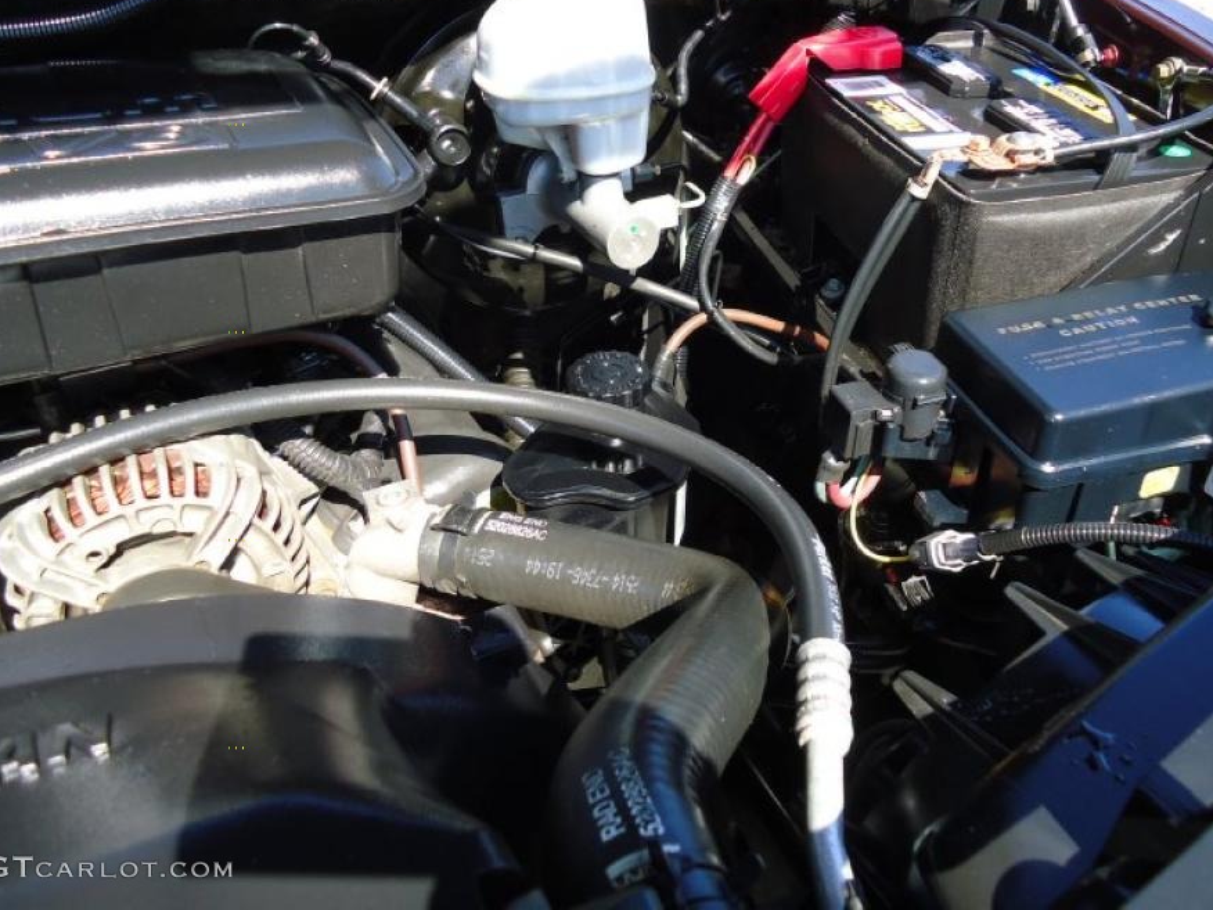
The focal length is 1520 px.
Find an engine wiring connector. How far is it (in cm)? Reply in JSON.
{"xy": [949, 551], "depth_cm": 80.3}
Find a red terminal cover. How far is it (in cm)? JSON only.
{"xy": [828, 54], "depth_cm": 100.2}
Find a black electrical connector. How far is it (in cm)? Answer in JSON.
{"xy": [892, 413], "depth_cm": 81.2}
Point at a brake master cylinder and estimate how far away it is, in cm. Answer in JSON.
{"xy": [579, 83], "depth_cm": 83.7}
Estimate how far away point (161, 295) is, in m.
0.734
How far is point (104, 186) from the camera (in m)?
0.716
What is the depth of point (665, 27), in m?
1.036
